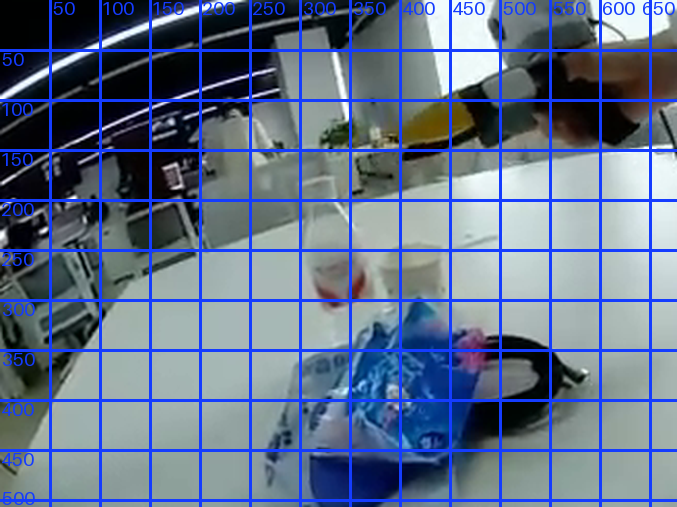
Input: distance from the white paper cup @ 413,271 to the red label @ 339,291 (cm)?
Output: 7.0
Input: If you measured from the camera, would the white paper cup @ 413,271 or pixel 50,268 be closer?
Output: white paper cup @ 413,271
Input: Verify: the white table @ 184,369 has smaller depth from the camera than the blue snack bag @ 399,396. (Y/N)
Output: N
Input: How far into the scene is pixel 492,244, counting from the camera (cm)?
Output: 64.4
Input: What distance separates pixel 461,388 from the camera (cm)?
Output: 28.4
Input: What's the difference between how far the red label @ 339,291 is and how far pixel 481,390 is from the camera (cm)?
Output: 7.0
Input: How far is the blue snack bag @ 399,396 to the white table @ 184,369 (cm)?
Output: 32.8
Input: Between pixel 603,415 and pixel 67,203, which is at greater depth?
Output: pixel 67,203
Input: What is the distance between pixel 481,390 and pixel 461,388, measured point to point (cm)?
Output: 4.2
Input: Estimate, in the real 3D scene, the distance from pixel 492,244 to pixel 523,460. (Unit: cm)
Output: 45.1
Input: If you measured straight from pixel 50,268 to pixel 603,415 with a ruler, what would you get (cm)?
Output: 300.6
